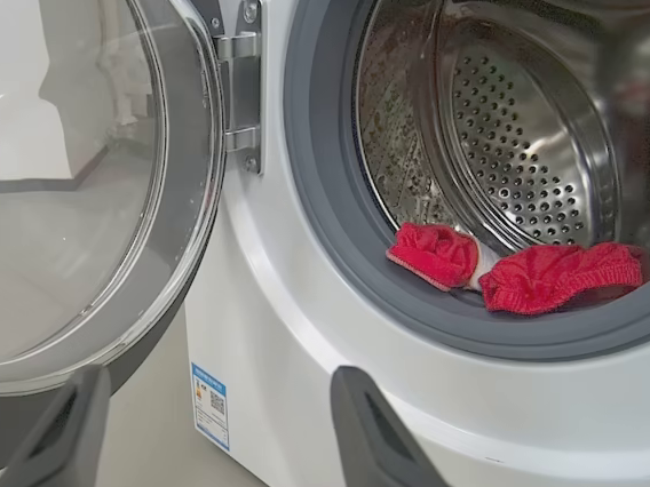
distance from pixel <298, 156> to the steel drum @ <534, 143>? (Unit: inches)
14.9 inches
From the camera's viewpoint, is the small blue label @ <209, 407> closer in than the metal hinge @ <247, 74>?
no
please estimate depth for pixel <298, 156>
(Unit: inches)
19.7 inches
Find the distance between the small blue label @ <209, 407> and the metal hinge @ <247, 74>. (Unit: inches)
15.7 inches
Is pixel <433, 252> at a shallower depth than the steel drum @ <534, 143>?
yes
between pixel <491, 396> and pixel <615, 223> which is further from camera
pixel <615, 223>
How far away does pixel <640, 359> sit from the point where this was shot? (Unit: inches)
14.8 inches
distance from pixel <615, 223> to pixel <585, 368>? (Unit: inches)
14.8 inches
